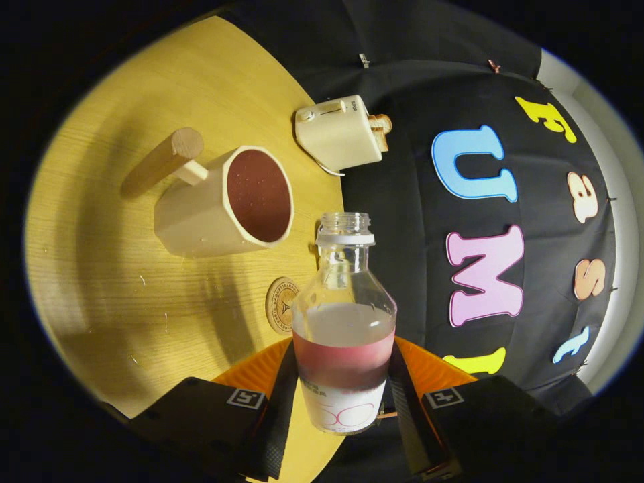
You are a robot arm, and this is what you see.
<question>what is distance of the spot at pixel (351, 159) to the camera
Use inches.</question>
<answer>around 19.3 inches</answer>
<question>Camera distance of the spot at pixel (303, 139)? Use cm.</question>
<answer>around 40.4 centimetres</answer>
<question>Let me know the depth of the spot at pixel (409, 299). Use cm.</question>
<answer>around 64.1 centimetres</answer>
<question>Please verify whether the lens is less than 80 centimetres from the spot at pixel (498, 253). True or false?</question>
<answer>true</answer>
